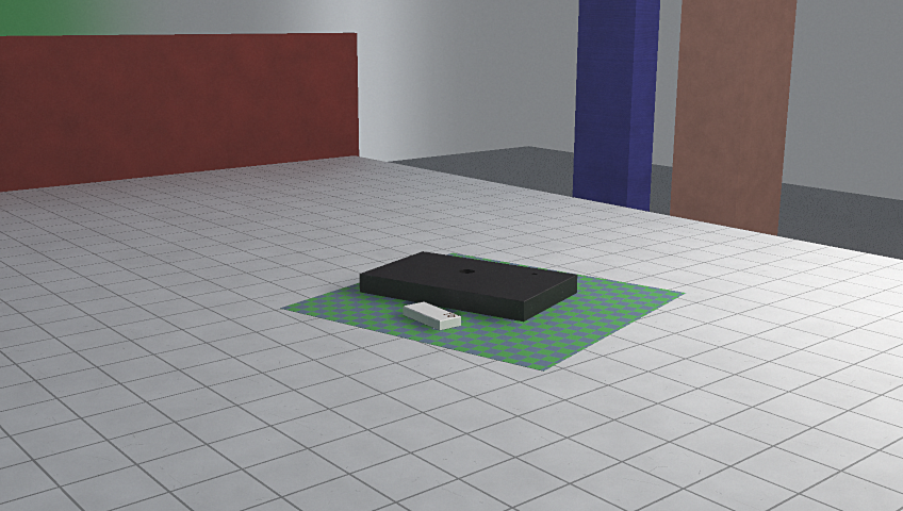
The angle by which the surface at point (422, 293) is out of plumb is 0 deg.
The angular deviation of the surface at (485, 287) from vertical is 90 deg.
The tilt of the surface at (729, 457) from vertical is 90 deg.
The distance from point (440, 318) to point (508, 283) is 4.5 in.
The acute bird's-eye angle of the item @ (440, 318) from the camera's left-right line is 53 deg.
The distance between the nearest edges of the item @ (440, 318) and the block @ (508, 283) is 0.9 in.
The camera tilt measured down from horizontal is 14 deg.
